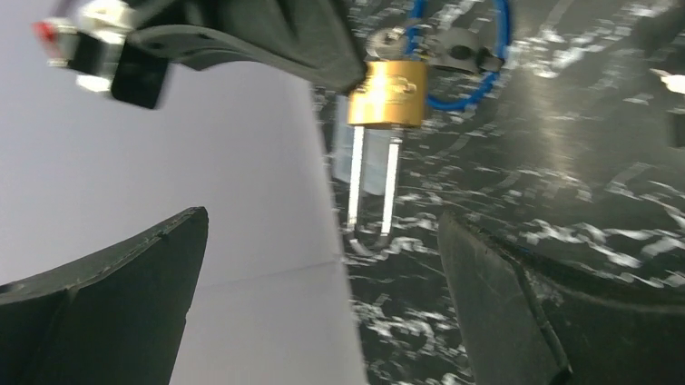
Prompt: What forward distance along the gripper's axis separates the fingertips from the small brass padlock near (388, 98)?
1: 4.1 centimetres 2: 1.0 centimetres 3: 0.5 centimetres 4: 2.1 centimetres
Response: 1

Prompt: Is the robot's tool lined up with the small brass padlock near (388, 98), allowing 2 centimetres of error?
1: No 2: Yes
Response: 1

